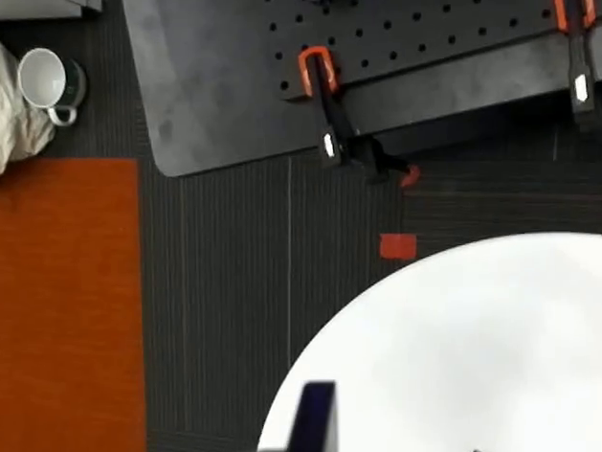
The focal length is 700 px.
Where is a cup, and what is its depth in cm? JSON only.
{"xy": [48, 75], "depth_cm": 138.0}
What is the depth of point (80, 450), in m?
1.564
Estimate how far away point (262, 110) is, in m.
0.672
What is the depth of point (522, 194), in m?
1.238
